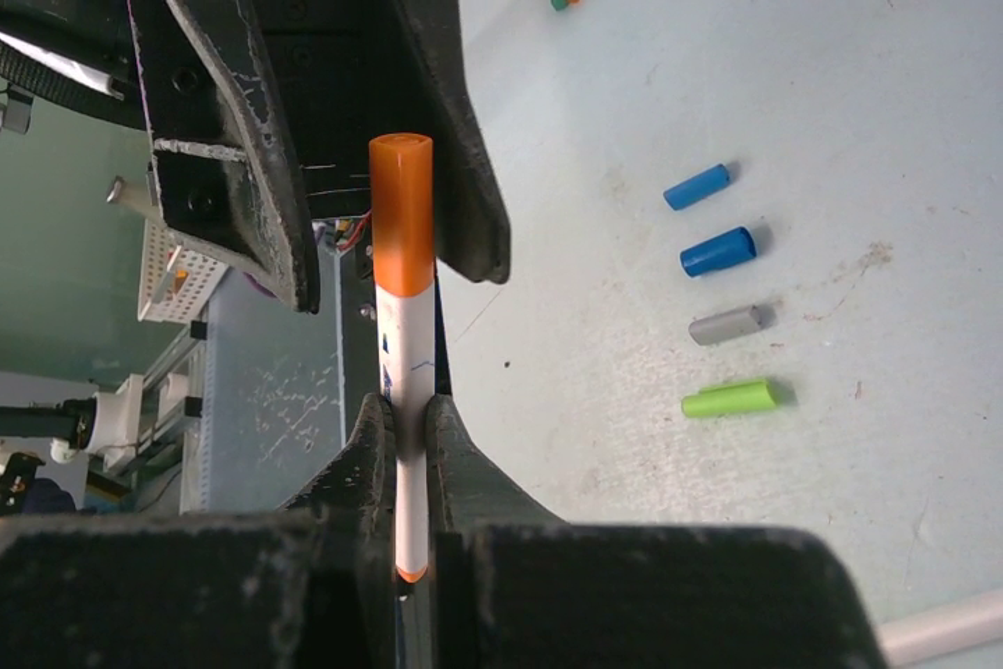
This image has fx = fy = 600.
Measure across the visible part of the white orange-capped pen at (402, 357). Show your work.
Actual size ≈ 1.2 cm
Opposite edges: (380, 358), (434, 357)
Size in the image = sqrt((434 - 380)^2 + (358 - 357)^2) = 54 px
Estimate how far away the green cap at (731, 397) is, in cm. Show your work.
Actual size ≈ 4.1 cm
Opposite edges: (681, 404), (772, 393)
Size in the image = sqrt((772 - 681)^2 + (404 - 393)^2) = 92 px
Depth = focal length * actual size / size in the image = 600 * 4.1 / 92 = 26.7 cm
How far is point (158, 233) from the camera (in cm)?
102.2
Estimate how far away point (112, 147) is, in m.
1.312
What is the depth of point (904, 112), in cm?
24.7
